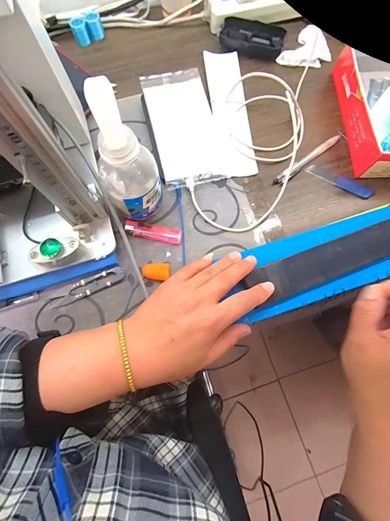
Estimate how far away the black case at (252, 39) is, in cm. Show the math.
Edge pixels: (219, 32), (283, 46)
Real span across the view ≈ 11.1 cm
Span in pixels = sqrt((283 - 219)^2 + (46 - 32)^2) = 66 px
Focal length ≈ 260 px
Depth = focal length * real span / span in pixels = 260 * 11.1 / 66 = 43.7 cm
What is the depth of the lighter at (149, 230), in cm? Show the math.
Edge pixels: (124, 226), (181, 238)
Real span across the view ≈ 8.2 cm
Span in pixels = sqrt((181 - 124)^2 + (238 - 226)^2) = 58 px
Depth = focal length * real span / span in pixels = 260 * 8.2 / 58 = 36.8 cm
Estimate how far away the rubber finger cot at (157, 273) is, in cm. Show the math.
Edge pixels: (141, 273), (170, 272)
Real span across the view ≈ 3.8 cm
Span in pixels = sqrt((170 - 141)^2 + (273 - 272)^2) = 29 px
Depth = focal length * real span / span in pixels = 260 * 3.8 / 29 = 34.1 cm
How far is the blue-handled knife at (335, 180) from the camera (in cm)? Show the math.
Edge pixels: (307, 167), (372, 196)
Real span across the view ≈ 10.7 cm
Span in pixels = sqrt((372 - 307)^2 + (196 - 167)^2) = 71 px
Depth = focal length * real span / span in pixels = 260 * 10.7 / 71 = 39.2 cm
